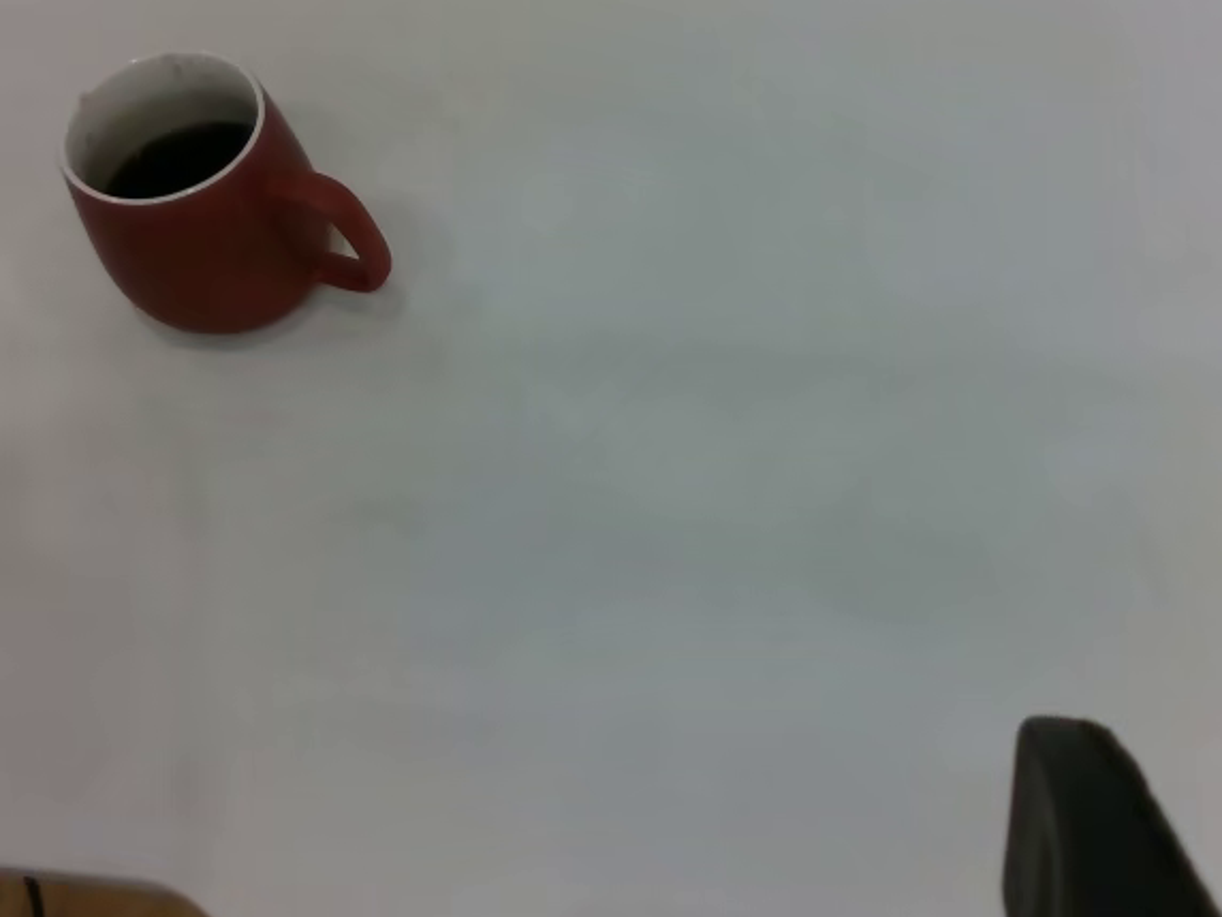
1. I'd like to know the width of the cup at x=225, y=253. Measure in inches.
Best guess: 4 inches.
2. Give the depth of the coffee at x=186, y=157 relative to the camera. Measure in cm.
Depth: 54 centimeters.
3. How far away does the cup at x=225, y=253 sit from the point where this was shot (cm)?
Roughly 52 centimeters from the viewpoint.
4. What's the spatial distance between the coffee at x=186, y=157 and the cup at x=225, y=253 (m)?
Best guess: 0.05 meters.
